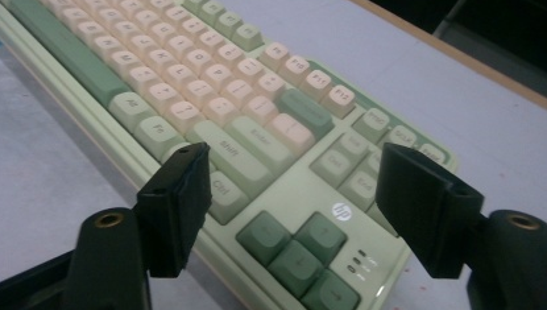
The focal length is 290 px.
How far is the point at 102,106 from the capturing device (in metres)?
0.160

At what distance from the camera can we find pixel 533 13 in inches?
46.94

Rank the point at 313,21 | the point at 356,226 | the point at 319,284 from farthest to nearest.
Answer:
the point at 313,21, the point at 356,226, the point at 319,284

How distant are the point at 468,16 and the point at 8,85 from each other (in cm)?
168.3

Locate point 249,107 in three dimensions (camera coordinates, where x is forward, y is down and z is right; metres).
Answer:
(0.171, -0.028, -0.014)

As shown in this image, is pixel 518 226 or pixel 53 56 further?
pixel 53 56

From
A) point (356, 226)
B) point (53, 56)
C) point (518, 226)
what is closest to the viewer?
point (518, 226)

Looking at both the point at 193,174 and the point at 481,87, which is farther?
the point at 481,87

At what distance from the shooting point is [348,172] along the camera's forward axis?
0.525 feet

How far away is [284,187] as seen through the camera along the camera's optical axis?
0.148 m

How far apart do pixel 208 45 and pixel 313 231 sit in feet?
0.465

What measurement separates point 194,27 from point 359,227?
0.567ft

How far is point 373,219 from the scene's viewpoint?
0.148 m

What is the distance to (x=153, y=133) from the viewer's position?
144 mm

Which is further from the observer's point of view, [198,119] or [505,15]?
[505,15]

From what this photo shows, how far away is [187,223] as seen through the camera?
0.255 ft

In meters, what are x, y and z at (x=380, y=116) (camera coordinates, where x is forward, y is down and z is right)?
(0.179, -0.024, 0.067)

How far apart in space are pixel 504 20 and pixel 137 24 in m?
1.611

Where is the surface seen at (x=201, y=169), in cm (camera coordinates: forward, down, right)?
(9.1, 0.5, -2.3)

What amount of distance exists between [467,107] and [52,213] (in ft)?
1.149

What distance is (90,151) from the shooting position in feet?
0.532

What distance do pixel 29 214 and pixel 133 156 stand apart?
0.054 metres

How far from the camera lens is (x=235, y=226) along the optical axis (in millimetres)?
132
